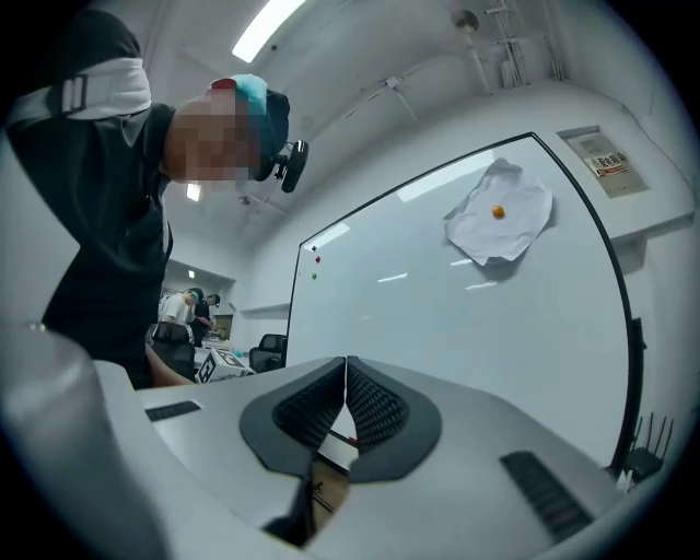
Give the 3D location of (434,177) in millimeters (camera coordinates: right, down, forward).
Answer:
(287, -336, 478)

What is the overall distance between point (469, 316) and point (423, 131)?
1678 mm

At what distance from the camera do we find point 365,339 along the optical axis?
0.50 meters

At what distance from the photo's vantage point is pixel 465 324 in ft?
1.08

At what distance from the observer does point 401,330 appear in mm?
434

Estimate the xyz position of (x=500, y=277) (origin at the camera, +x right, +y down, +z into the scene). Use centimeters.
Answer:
(33.9, 0.2, 29.9)

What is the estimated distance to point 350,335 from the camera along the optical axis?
0.55m

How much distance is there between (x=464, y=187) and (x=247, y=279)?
3.84 metres

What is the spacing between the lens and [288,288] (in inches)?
73.60

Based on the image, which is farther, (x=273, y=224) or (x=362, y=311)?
(x=273, y=224)

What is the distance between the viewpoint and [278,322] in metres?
1.99

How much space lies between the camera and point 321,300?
2.347 ft

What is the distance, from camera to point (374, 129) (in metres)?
1.42

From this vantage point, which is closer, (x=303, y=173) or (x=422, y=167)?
(x=422, y=167)

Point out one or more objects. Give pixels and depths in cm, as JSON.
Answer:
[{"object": "paper sheet", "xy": [498, 219], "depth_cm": 32.0}]

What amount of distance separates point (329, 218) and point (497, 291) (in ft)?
5.39

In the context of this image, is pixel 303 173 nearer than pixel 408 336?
No

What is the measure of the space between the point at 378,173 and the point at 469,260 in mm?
1382
